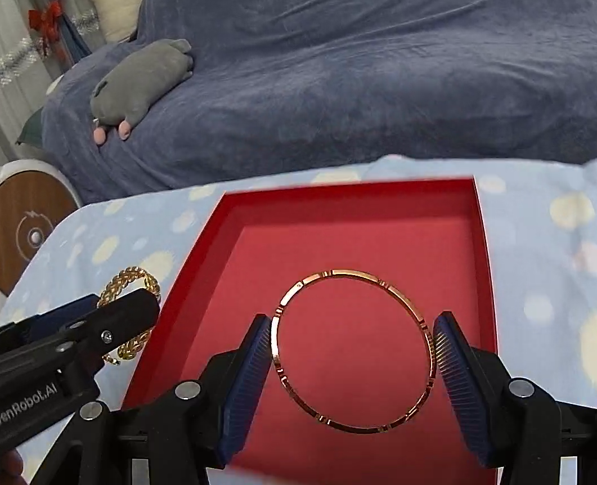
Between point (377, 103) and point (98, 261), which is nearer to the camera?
point (98, 261)

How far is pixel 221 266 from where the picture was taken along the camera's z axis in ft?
1.120

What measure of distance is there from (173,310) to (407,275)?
0.638 feet

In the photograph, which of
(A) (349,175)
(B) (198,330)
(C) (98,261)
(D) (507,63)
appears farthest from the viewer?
(D) (507,63)

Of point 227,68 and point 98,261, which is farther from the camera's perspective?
point 227,68

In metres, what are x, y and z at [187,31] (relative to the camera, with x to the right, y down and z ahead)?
(-0.494, -0.854, 1.201)

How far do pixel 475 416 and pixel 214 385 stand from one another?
66 millimetres

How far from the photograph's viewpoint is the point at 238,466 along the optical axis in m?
0.206

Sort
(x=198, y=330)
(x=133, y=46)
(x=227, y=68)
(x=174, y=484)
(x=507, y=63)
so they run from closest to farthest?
(x=174, y=484)
(x=198, y=330)
(x=507, y=63)
(x=227, y=68)
(x=133, y=46)

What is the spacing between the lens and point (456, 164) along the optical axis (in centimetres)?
35.4

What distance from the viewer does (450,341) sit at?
0.315 feet

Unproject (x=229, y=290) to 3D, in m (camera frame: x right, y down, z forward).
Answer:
(-0.065, 0.045, 0.323)

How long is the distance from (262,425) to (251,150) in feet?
2.414

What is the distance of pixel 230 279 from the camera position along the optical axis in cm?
33.2

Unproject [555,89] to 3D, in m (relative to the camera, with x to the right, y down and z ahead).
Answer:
(0.548, -0.342, 0.555)

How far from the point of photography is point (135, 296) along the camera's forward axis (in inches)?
5.78

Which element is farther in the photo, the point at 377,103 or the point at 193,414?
the point at 377,103

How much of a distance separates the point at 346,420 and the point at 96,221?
0.523 metres

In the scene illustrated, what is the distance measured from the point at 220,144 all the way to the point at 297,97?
0.780 feet

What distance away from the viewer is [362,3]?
0.890m

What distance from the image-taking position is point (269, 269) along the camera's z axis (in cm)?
32.5

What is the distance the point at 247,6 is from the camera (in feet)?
3.547

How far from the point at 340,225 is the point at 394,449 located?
0.694 ft
